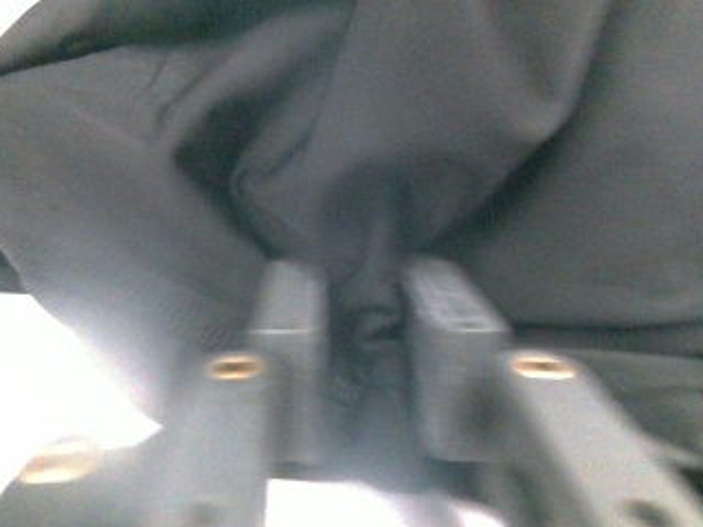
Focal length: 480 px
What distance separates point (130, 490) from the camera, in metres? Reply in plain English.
Point (130, 490) has a depth from the camera of 0.051 m.
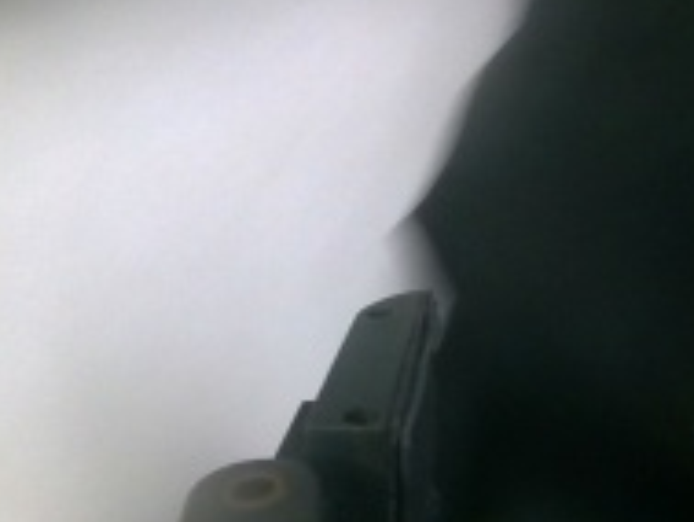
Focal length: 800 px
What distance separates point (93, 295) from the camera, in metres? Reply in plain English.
Point (93, 295) has a depth from the camera of 0.207 m.
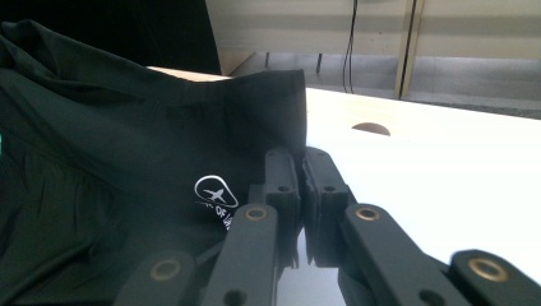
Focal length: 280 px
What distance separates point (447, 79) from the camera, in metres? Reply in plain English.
Point (447, 79) has a depth from the camera of 1.454 m.
